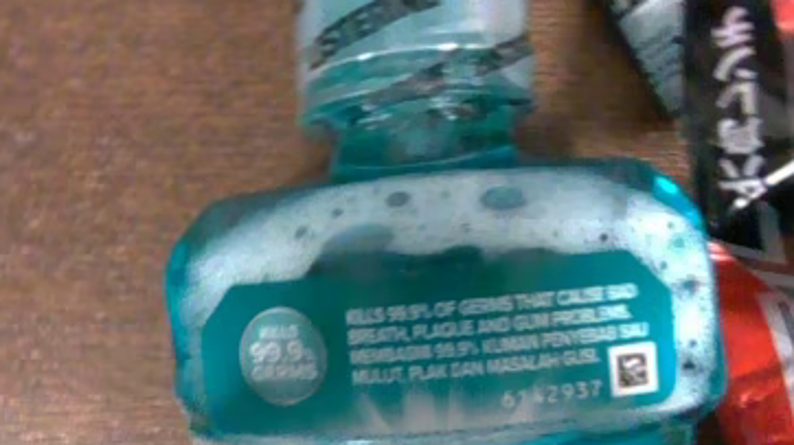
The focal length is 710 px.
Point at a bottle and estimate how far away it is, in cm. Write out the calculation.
Position in the image: (444, 312)
Endpoints: (167, 298), (713, 298)
Span in pixels = 713 − 167 = 546 px
Actual span ≈ 6.9 cm
Distance from the camera = focal length × actual span ÷ span in pixels = 710 × 6.9 ÷ 546 = 9.0 cm
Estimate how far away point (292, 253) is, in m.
0.09
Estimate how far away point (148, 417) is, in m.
0.13
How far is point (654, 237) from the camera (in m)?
0.09
